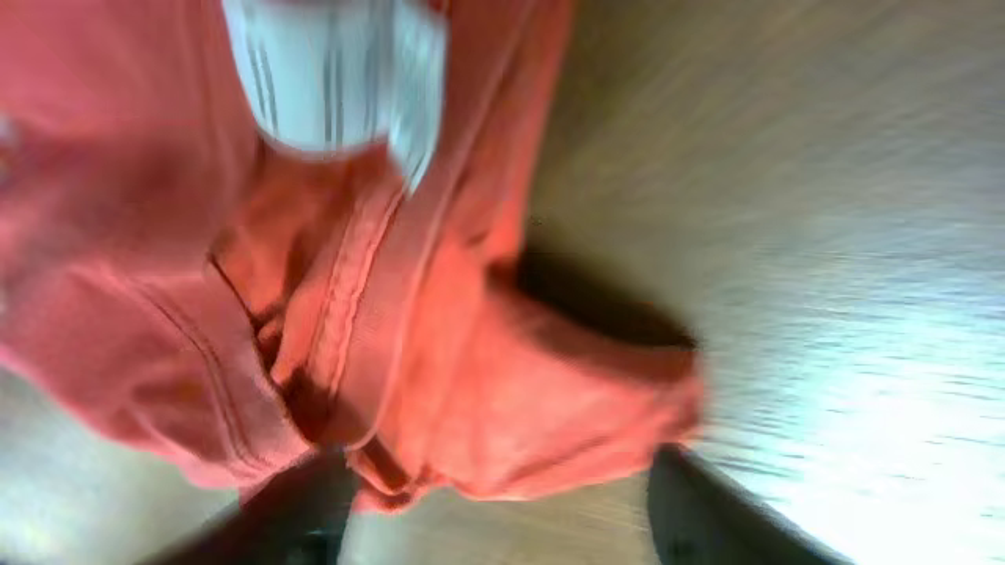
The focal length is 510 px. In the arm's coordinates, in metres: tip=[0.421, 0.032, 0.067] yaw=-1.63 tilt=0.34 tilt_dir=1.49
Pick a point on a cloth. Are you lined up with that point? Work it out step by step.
Cloth: pixel (267, 311)
Spot straight below the gripper: (558, 343)
Gap right in the image ≈ -0.079 m
Gap up in the image ≈ 0.004 m
Image right, in the arm's axes = (cos(yaw), sin(yaw)) = (cos(-1.63), sin(-1.63)) = (-0.059, -0.998)
Image up, in the arm's axes = (-sin(yaw), cos(yaw)) = (0.998, -0.059)
Move = gap right * image right + gap up * image up = -0.079 * (-0.059, -0.998) + 0.004 * (0.998, -0.059) = (0.009, 0.079) m
Target = tip + move = (0.421, 0.032) + (0.009, 0.079) = (0.430, 0.111) m
Distance to move = sqrt(0.009^2 + 0.079^2) = 0.080 m
Lined up (within 0.02 m)? 0.080 >= 0.02, so no
